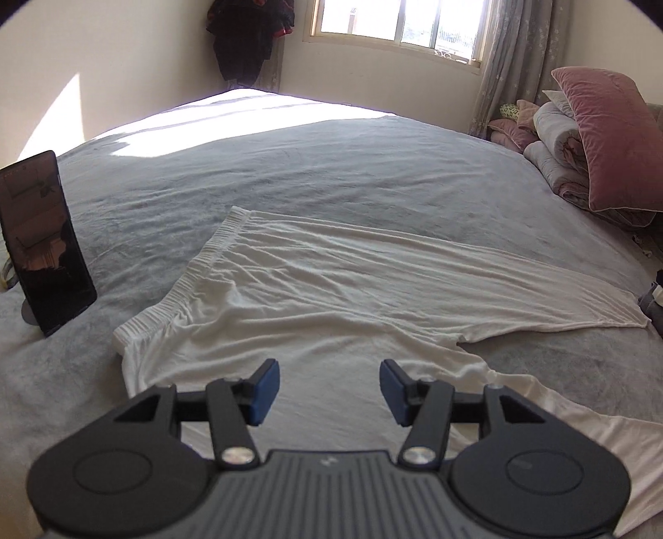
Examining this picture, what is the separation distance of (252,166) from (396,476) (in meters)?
0.554

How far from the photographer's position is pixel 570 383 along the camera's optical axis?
23.4cm

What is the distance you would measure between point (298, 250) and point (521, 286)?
0.934 ft

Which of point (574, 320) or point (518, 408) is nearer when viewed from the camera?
point (518, 408)

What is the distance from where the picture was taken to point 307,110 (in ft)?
3.497

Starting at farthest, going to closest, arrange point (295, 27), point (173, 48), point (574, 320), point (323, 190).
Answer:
point (295, 27) > point (173, 48) > point (323, 190) > point (574, 320)

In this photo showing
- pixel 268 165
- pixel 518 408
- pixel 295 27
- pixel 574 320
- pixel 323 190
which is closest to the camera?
pixel 518 408

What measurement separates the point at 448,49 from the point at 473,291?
8.562ft

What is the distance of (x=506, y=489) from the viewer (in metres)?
0.046

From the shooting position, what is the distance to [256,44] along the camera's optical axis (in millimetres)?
1638

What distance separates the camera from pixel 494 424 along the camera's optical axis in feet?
0.218

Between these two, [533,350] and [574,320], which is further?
[574,320]

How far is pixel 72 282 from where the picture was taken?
0.224 meters

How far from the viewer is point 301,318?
249 millimetres

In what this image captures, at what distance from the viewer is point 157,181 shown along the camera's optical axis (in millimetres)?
445

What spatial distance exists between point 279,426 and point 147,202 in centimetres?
38.0

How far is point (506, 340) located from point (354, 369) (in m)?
0.165

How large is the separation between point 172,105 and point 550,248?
84.57 inches

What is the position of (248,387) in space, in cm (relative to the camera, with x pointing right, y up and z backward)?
(-2.8, -3.2, -10.0)

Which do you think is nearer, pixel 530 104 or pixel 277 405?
pixel 277 405

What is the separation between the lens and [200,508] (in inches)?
1.73

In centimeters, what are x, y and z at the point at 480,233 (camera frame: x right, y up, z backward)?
(23.9, 9.3, -44.1)

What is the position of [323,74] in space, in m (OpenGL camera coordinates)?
(-0.041, 1.758, -2.060)
